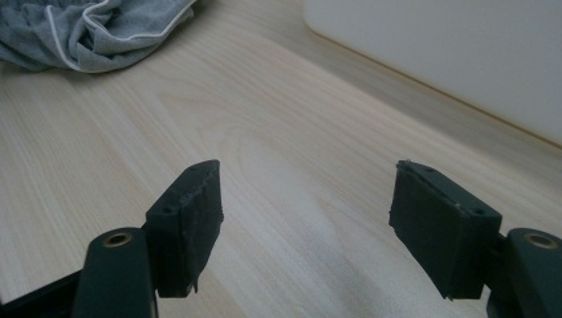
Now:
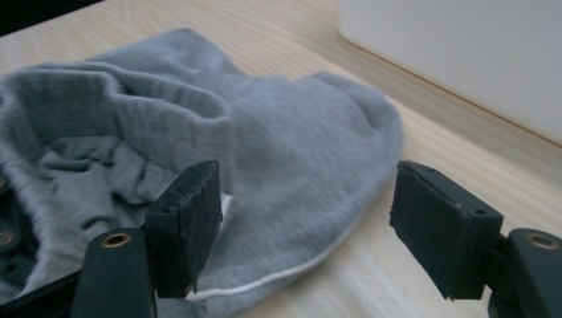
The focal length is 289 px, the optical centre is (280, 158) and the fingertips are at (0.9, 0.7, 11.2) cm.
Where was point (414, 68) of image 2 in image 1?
[391, 62]
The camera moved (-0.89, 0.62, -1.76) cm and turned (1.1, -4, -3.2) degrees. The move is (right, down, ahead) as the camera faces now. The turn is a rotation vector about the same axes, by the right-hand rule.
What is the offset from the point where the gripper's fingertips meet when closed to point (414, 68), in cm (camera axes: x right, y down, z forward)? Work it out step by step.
Match in image 1: (391, 62)
Lens distortion: small
Corrected for the turn = (391, 62) rotated by (-1.1, 4, 3.2) degrees = (419, 72)
Disparity in x = 419 − 414 = 5 px, too small to triangulate
Depth ≈ 23.7 cm
Right of the camera = (x − centre x) × depth / focal length = (414 − 280) × 23.7 / 289 = 11.0 cm
Down from the camera = (y − centre y) × depth / focal length = (68 − 158) × 23.7 / 289 = -7.4 cm
From the fingertips = (right, down, depth) − fingertips = (11.0, -7.4, 23.7) − (0.9, 0.7, 11.2) = (10.1, -8.1, 12.5) cm
Would the fingertips close on that exact spot? no
